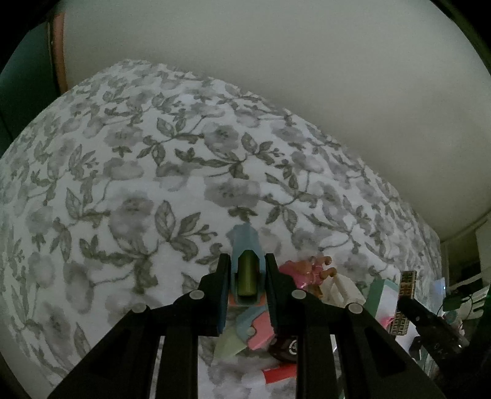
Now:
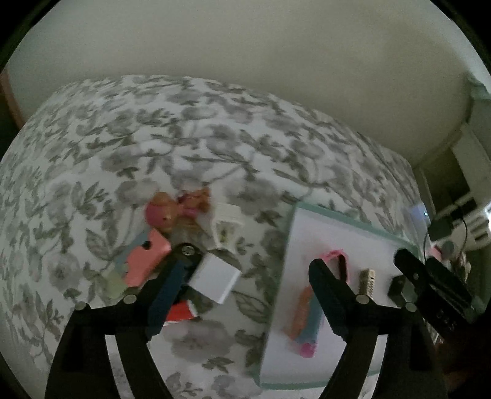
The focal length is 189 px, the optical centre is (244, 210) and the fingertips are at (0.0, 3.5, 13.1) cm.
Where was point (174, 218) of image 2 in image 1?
[308, 285]
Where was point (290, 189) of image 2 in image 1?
[375, 263]
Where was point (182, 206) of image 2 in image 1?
[316, 275]
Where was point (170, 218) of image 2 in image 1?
[307, 287]
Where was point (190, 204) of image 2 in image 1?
[323, 275]
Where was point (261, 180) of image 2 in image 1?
[361, 254]
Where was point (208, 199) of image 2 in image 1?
[335, 272]
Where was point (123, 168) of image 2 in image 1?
[236, 206]
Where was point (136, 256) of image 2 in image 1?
[262, 322]
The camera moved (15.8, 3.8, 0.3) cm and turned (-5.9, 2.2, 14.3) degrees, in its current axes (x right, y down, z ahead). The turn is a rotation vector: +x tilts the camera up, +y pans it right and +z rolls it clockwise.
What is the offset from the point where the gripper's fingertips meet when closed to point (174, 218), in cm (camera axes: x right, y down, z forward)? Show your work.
In image 1: (308, 285)
Lens distortion: too large to triangulate
Depth by eye ≈ 20.0 cm
Right of the camera ≈ -7.8 cm
Down from the camera ≈ 0.8 cm
Offset = (right, down, depth) − fingertips = (-7.8, 0.8, 20.0) − (0.0, 3.5, 13.1) = (-7.8, -2.7, 6.9) cm
Between the fingers? no
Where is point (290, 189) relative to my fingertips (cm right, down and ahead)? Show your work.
In image 1: (375, 263)
Lens distortion: too large to triangulate
Depth by eye ≈ 26.3 cm
Right of the camera = (x − centre x) × depth / focal length = (290 − 244) × 26.3 / 189 = 6.4 cm
Down from the camera = (y − centre y) × depth / focal length = (189 − 210) × 26.3 / 189 = -2.9 cm
Offset = (right, down, depth) − fingertips = (6.4, -2.9, 26.3) − (0.0, 3.5, 13.1) = (6.4, -6.4, 13.2) cm
Between the fingers? no
